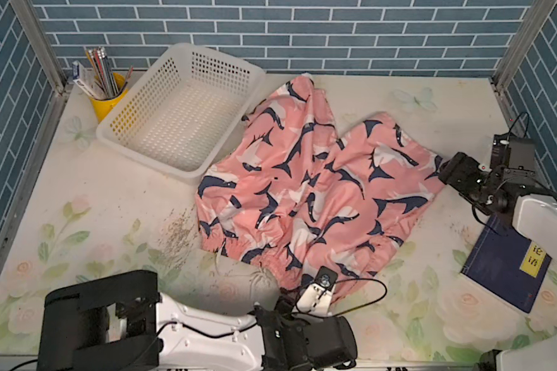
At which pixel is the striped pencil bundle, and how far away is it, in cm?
(109, 85), 106.9 cm
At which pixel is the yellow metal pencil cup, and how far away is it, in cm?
(101, 107), 106.4 cm
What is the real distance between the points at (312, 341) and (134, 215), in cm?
49.7
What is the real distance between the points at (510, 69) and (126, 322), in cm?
115.0
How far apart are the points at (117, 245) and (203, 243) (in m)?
0.178
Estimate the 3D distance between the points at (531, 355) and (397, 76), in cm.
78.8
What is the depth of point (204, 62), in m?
1.163
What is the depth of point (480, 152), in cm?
109.1
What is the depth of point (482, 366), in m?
0.688
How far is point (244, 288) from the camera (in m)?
0.881
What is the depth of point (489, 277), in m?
0.891
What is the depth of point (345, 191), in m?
0.970
